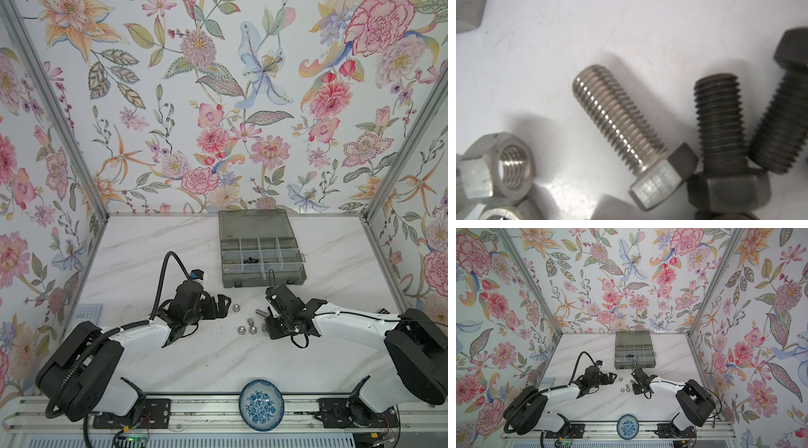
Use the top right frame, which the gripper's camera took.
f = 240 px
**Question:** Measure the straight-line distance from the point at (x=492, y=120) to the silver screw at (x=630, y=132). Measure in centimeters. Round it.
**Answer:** 7 cm

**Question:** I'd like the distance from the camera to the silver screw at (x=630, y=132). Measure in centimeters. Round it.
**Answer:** 8 cm

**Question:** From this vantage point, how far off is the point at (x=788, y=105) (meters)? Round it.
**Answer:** 0.07 m

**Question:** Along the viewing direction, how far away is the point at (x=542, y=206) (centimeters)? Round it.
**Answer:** 10 cm

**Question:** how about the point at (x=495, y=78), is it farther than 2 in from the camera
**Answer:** Yes

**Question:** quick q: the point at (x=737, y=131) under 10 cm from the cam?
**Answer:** Yes

